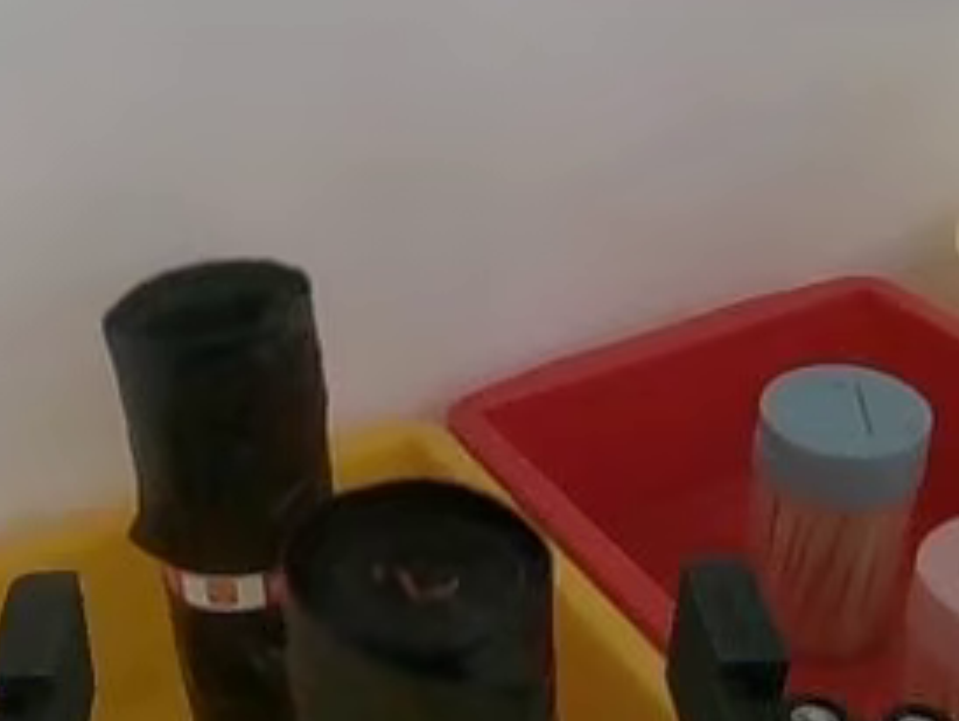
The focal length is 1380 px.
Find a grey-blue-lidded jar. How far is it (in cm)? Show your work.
Position in the image: (845, 435)
Opposite edges: (815, 655), (853, 367)
Size in pixels = sqrt((853 - 815)^2 + (655 - 367)^2) = 290 px
True size: about 9.0 cm
Distance from the camera = focal length * true size / size in pixels = 1380 * 9.0 / 290 = 42.8 cm
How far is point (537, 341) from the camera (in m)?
0.470
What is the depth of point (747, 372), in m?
0.494
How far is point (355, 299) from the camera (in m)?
0.425
